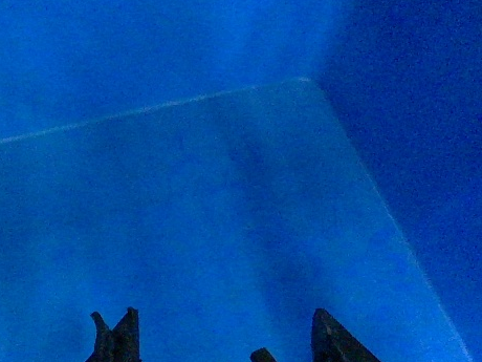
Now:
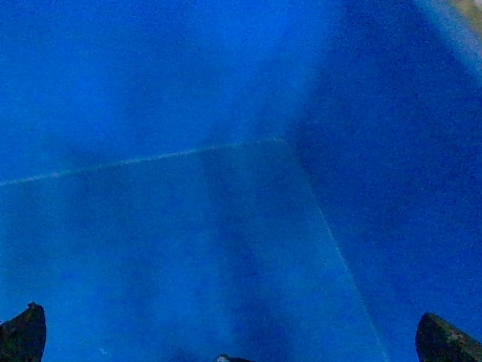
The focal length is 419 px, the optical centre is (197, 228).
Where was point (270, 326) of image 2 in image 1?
[313, 302]
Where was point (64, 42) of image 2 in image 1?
out of view
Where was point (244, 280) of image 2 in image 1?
[276, 248]
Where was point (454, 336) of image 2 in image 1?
on the gripper
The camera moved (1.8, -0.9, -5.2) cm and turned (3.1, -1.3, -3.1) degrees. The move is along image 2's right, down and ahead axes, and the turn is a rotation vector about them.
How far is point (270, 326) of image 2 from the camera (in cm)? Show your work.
Match in image 1: (313, 302)
Lens distortion: small
Without the rotation = (313, 302) rotated by (-3.1, 1.3, 3.1) degrees = (320, 333)
Disparity in x = 320 - 270 = 50 px
Pixels from centre = 320 - 197 = 123 px
Depth = (focal length * move right - pixels from centre * move ahead) / disparity = (419 * 1.8 - 123 * (-5.2)) / 50 = (754.2 - (-639.6)) / 50 = 1393.8 / 50 = 27.9 cm
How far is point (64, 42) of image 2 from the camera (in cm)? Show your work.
Match in image 1: out of view, so can't triangulate
Estimated depth ≈ 24.1 cm
